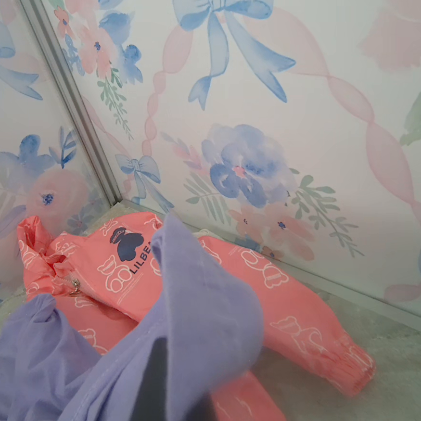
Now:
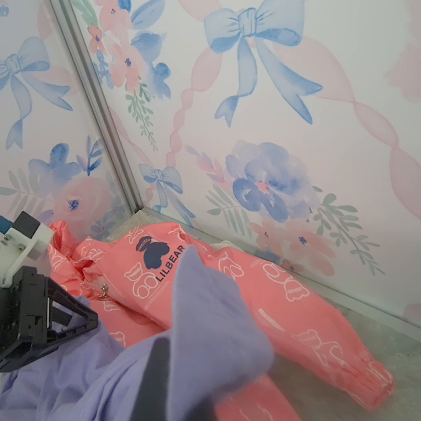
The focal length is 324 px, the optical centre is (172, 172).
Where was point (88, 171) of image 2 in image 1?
[62, 163]
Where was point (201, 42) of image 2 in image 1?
[170, 20]
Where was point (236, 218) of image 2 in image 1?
[215, 205]
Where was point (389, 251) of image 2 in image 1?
[367, 232]
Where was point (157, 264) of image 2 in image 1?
[131, 256]
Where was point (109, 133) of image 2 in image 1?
[83, 122]
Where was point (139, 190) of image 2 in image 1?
[117, 182]
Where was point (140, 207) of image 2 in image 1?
[119, 199]
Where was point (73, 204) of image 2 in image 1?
[47, 198]
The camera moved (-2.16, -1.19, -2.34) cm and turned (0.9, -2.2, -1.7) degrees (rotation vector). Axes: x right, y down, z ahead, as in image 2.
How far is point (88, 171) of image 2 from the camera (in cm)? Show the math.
Same point in image 1: (62, 163)
Lens distortion: small
With the camera's turn undone = (62, 163) rotated by (-0.9, 2.2, 1.7) degrees = (76, 165)
Disparity in x = 76 - 88 = -12 px
Pixels from centre = 76 - 172 = -96 px
Depth = (focal length · move right - pixels from centre · move ahead) / disparity = (324 · (-2.16) - (-96) · (-2.34)) / (-12) = (-699.84 - 224.64) / (-12) = -924.48 / (-12) = 77.0 cm
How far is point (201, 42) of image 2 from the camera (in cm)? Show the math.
Same point in image 1: (170, 20)
Lens distortion: small, but non-square pixels can throw off triangulation
Depth ≈ 46.9 cm
